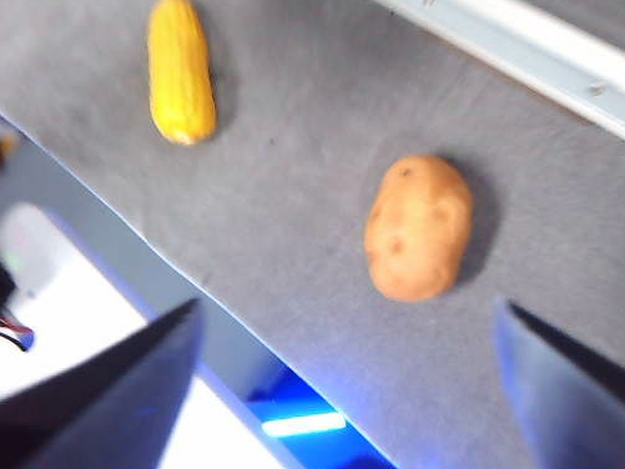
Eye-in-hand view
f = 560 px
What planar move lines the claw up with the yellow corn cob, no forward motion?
left by 137 mm / up by 12 mm
